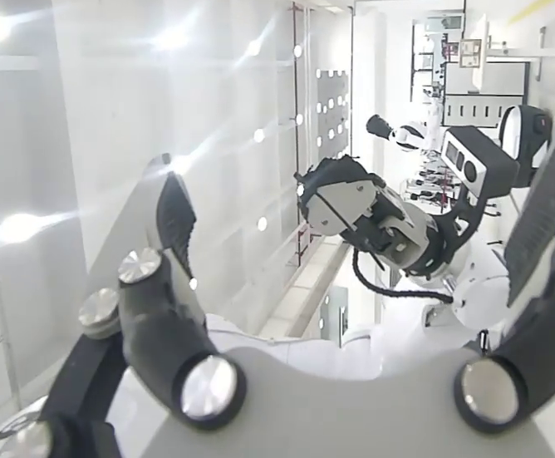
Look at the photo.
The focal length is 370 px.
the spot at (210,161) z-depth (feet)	22
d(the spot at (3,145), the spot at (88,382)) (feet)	18
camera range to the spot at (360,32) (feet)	23
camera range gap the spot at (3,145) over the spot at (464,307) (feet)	14
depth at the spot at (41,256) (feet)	18
